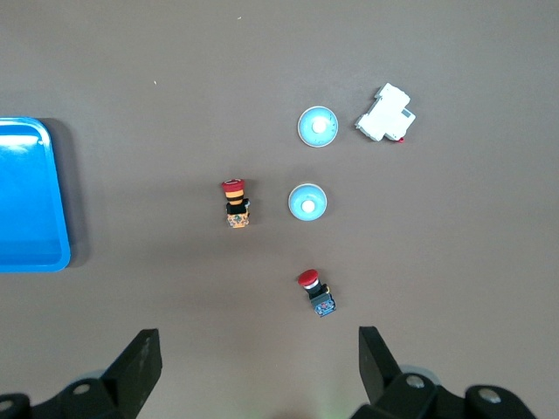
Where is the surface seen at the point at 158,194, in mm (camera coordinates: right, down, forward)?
(-212, -29, 582)

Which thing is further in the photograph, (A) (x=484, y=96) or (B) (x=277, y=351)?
(B) (x=277, y=351)

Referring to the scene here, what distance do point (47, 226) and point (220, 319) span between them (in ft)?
1.161

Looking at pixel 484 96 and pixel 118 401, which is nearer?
pixel 118 401

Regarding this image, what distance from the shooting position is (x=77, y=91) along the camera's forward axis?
1.800 ft

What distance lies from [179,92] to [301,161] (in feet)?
0.746

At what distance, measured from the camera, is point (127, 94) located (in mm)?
548

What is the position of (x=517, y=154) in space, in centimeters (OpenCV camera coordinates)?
(38.3, -9.1, 54.4)

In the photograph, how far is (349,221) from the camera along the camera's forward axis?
0.581 m

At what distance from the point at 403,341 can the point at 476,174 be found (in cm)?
32.8

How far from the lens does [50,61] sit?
1.771ft

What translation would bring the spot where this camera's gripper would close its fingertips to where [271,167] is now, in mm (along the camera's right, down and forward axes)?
(-6, -133, 403)

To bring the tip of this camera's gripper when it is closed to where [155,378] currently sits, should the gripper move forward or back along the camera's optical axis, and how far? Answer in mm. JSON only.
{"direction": "back", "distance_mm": 22}

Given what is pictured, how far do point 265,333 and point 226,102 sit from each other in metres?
0.421

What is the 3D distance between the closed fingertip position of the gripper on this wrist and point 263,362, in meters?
0.539

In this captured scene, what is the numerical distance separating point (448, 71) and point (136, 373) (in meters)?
0.576

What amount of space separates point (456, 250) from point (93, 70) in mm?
678

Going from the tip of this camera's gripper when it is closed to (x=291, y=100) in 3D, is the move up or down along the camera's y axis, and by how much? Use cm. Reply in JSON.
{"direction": "up", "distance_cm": 23.6}

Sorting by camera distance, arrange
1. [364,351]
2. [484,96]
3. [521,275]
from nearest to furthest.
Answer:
[364,351], [484,96], [521,275]

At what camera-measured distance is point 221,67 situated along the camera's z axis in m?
0.534

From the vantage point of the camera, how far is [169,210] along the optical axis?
0.588 metres

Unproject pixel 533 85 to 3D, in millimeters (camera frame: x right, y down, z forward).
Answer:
(390, -195, 519)

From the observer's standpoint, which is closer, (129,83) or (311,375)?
(129,83)

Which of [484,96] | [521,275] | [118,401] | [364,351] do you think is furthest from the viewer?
[521,275]

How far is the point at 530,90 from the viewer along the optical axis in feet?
1.709

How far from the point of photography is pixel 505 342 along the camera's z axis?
0.620 metres

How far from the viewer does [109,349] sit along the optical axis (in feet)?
2.148
